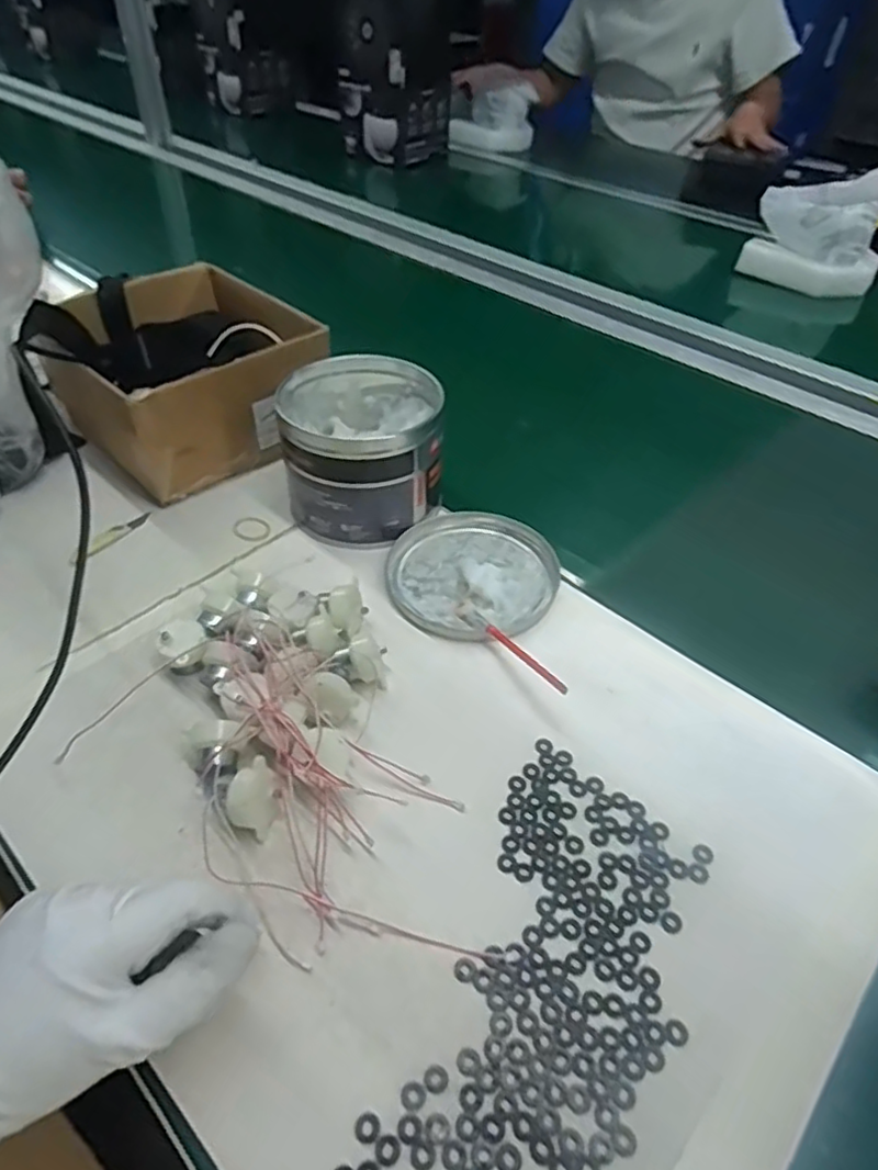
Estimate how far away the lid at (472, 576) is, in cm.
54.0
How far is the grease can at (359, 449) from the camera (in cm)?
57.4
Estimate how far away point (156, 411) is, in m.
0.593
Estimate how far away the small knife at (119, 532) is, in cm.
55.9
